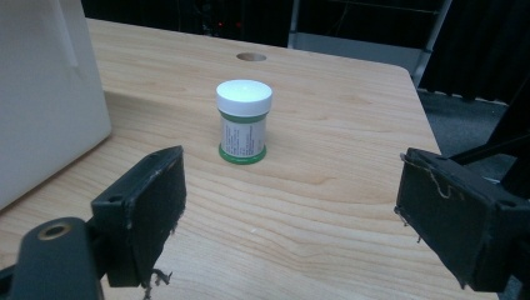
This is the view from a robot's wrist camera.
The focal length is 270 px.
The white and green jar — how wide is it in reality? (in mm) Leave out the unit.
33
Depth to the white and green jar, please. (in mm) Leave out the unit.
189
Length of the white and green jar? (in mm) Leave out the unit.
65
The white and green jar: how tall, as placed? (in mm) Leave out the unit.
55
